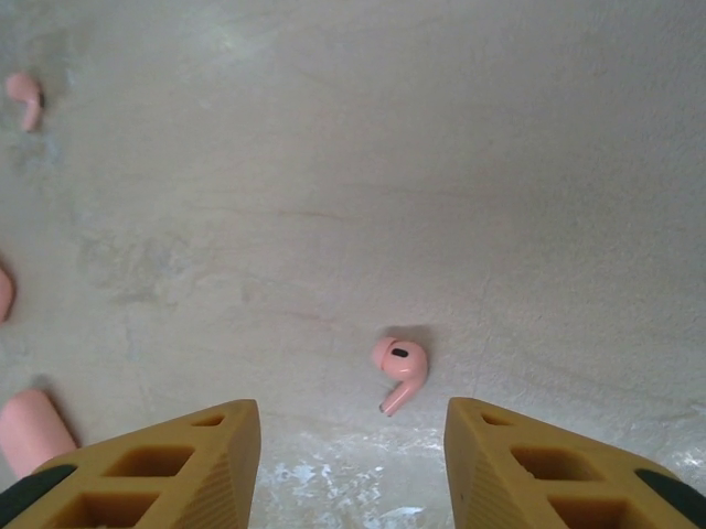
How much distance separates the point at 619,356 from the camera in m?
0.140

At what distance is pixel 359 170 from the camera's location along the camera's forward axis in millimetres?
174

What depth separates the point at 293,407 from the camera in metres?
0.195

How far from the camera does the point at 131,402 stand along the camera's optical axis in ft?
0.792

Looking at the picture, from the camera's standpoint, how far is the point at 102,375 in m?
0.251

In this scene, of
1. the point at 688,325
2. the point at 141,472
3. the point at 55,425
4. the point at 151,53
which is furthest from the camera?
the point at 55,425

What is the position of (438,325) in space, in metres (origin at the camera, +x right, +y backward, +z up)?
(0.033, -0.165, -0.024)

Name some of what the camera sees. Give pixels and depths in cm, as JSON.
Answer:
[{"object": "closed case", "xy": [31, 432], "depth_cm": 25.4}, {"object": "loose pink earbud", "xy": [399, 369], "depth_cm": 15.8}]

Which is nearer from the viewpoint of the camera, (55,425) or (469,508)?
(469,508)

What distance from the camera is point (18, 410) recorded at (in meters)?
0.258

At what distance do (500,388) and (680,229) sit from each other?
0.251ft

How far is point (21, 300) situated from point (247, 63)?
22.1 cm

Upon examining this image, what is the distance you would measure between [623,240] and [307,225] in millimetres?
116

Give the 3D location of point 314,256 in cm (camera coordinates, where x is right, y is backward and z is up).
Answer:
(-1.5, -18.5, 0.2)

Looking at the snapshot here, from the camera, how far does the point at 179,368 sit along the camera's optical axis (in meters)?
0.224

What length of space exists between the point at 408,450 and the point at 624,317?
0.306 ft

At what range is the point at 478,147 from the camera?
0.154m

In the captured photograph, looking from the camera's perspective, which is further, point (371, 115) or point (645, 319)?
point (371, 115)
